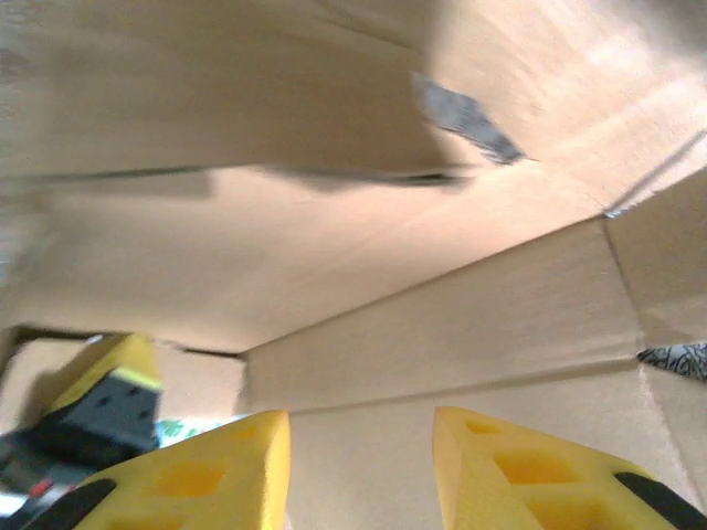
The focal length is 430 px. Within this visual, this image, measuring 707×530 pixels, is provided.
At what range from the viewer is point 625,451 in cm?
15.4

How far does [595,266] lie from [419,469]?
141 mm

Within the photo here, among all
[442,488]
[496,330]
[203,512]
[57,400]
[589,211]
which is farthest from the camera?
[57,400]

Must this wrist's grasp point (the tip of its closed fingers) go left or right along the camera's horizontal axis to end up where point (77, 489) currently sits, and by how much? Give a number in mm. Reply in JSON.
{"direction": "left", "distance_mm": 42}

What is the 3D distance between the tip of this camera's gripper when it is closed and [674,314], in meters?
0.113

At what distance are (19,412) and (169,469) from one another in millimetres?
236

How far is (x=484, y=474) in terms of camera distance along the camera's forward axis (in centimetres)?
6.4

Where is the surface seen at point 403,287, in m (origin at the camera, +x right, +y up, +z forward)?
(0.023, -0.011, 0.210)

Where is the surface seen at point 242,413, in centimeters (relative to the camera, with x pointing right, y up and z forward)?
(-9.4, -12.3, 35.5)

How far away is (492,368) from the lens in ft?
0.616

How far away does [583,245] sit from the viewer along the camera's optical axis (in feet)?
0.508

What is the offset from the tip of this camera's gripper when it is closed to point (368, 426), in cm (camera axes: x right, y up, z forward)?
(0.6, -5.8, 15.6)

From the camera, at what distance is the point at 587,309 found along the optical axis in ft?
0.515

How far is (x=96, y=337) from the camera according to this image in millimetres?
269

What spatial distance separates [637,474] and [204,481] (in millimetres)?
68

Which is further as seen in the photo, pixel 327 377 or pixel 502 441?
pixel 327 377

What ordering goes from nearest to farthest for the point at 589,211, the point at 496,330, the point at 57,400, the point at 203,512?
the point at 203,512, the point at 589,211, the point at 496,330, the point at 57,400

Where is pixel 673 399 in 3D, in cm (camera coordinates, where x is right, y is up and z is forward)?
(10.5, -4.5, 14.2)

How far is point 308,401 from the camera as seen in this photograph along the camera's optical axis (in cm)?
28.8

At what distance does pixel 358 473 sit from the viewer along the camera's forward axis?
262mm

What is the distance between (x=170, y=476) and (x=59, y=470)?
205 mm

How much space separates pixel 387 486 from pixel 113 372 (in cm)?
17.4

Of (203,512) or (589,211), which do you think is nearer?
(203,512)

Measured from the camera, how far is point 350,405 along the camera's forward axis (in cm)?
25.8

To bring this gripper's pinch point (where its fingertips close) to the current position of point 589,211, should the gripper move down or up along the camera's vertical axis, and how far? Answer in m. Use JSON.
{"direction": "up", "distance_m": 0.054}
